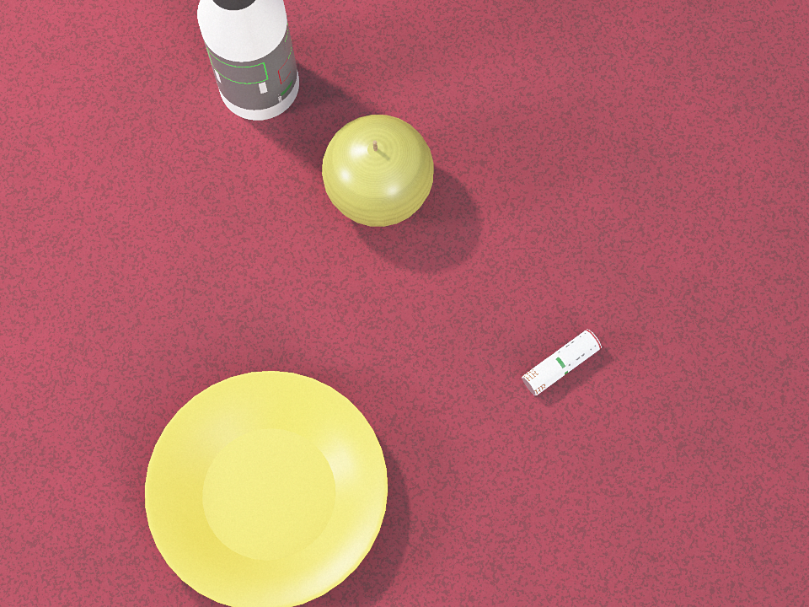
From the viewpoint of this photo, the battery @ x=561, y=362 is 961 mm away.
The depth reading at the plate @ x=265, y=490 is 951 mm.
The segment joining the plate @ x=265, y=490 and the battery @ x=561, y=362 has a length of 192 mm.
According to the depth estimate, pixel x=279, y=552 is 939 mm from the camera.
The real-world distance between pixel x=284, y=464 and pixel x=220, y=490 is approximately 41 mm.
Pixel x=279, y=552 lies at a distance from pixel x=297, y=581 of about 24 mm.
